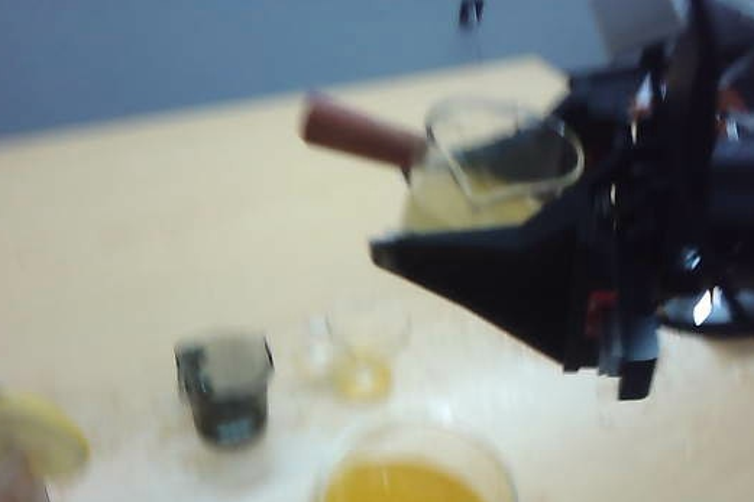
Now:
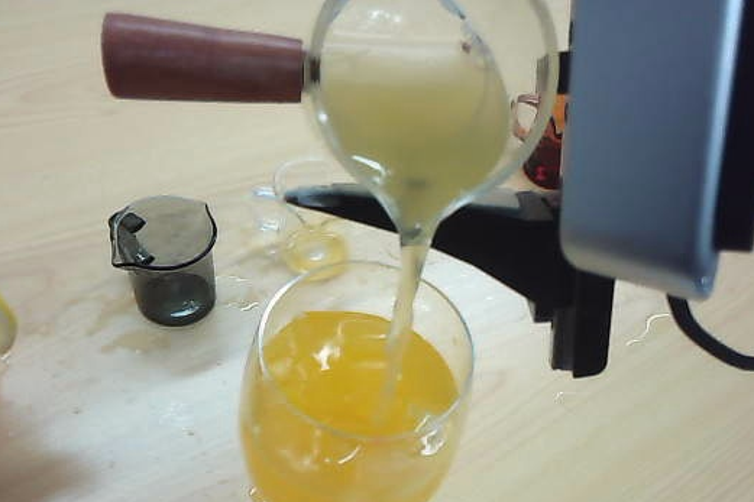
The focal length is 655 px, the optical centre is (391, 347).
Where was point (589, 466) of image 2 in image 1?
out of view
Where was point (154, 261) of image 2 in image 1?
[212, 387]
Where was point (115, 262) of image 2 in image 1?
[177, 389]
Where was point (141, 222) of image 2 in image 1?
[202, 351]
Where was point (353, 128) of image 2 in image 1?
moved
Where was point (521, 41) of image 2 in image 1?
moved
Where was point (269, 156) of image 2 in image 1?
[319, 289]
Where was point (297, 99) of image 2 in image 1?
moved
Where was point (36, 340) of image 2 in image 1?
[101, 463]
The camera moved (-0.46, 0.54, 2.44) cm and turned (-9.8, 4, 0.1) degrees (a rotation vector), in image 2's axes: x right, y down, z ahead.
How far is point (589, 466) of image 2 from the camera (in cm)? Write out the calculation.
Same point in image 1: out of view, so can't triangulate
Depth by eye ≈ 41.0 cm
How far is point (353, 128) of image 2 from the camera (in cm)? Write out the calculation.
Same point in image 1: it moved, so can't triangulate
Depth by eye ≈ 16.2 cm
